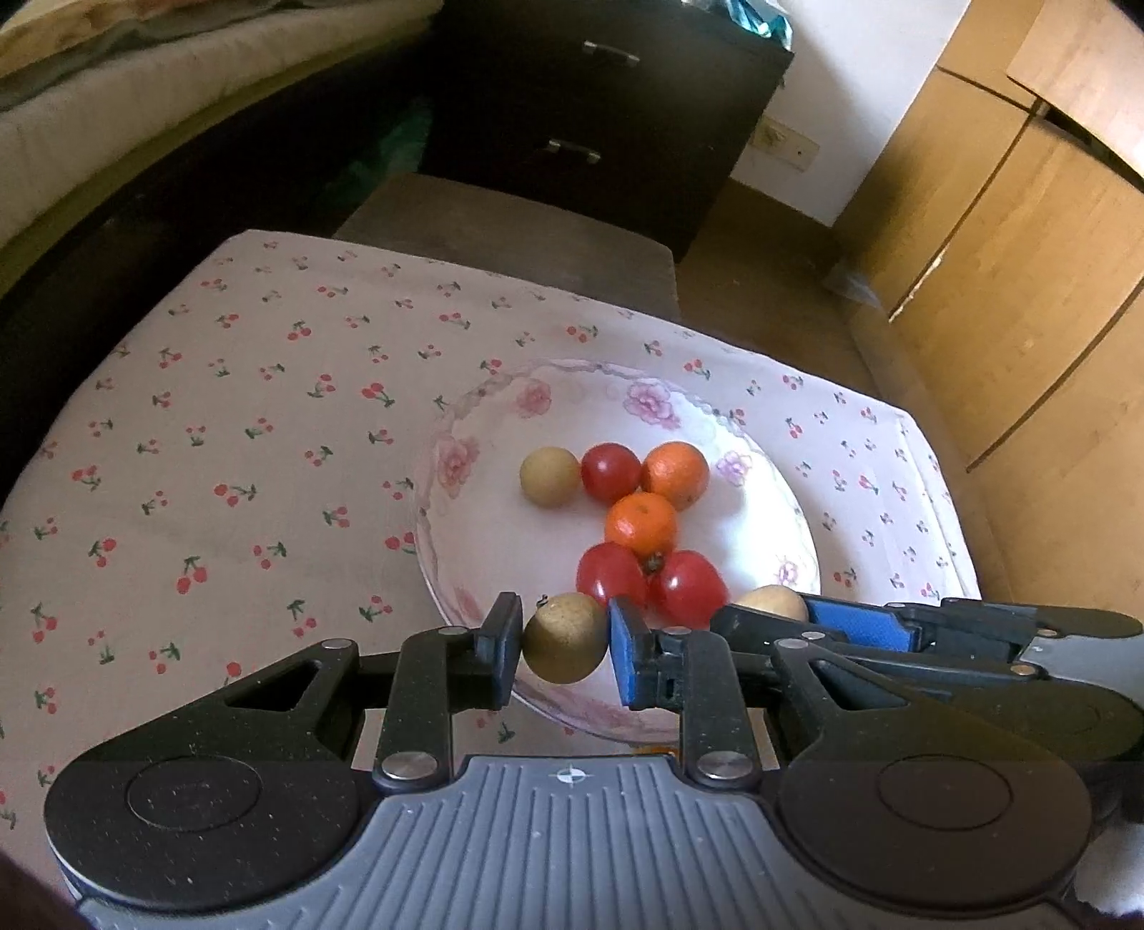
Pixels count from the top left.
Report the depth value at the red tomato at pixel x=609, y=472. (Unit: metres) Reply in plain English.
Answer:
The red tomato at pixel x=609, y=472 has a depth from the camera of 0.238 metres.
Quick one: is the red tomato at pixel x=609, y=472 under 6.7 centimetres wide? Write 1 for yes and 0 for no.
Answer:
1
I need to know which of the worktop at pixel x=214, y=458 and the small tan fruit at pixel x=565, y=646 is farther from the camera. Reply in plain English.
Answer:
Seen from the camera, of the worktop at pixel x=214, y=458 and the small tan fruit at pixel x=565, y=646 the further one is the worktop.
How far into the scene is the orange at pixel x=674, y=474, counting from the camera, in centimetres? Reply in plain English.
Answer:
The distance between the lens and the orange at pixel x=674, y=474 is 24.3 centimetres.
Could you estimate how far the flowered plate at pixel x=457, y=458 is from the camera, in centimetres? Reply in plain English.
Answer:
Measured from the camera, the flowered plate at pixel x=457, y=458 is 22.0 centimetres away.
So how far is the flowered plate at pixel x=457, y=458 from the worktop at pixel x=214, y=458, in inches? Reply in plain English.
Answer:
The worktop at pixel x=214, y=458 lies at a distance from the flowered plate at pixel x=457, y=458 of about 4.6 inches.
